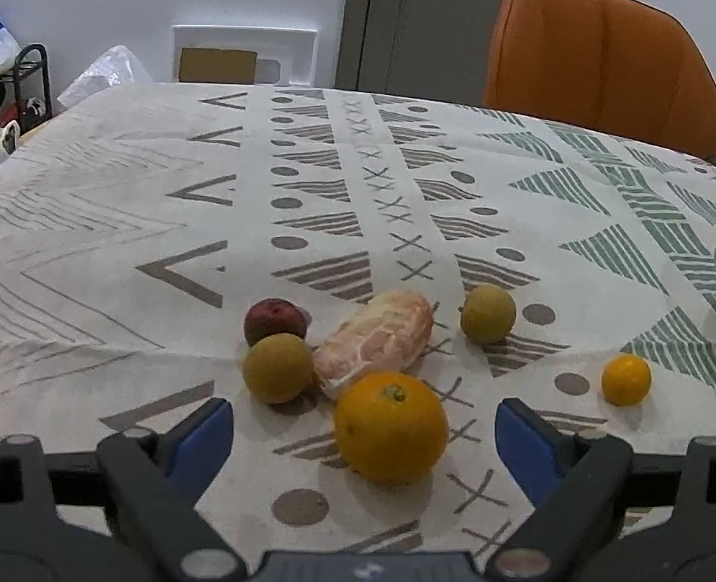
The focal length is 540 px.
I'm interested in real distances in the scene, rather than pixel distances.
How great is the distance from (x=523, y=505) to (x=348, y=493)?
0.064 metres

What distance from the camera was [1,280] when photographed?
224 mm

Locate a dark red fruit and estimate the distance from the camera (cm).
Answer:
(272, 318), 21.4 cm

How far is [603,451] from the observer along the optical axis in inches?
3.59

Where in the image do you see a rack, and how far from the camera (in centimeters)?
(47,78), 146.7 centimeters

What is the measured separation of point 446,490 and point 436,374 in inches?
2.25

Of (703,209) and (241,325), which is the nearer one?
(241,325)

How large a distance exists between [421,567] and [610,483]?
0.129 ft

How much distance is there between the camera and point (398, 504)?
0.174 m

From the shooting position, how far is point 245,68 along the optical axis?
5.013 ft

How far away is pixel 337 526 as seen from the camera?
0.538 feet

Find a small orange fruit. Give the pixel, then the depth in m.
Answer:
(624, 379), 0.213 m

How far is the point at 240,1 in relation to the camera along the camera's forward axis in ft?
4.719

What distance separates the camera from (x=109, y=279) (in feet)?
0.772

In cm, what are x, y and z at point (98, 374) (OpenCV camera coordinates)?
(-10.4, 3.4, 19.5)

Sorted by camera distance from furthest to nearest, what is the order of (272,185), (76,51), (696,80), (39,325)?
(76,51), (696,80), (272,185), (39,325)

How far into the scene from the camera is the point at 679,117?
74.8 centimetres

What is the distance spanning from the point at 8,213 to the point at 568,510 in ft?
1.056

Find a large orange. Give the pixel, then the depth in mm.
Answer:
(391,426), 167 mm

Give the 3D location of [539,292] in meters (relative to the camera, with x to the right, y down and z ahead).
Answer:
(0.097, 0.001, 0.276)
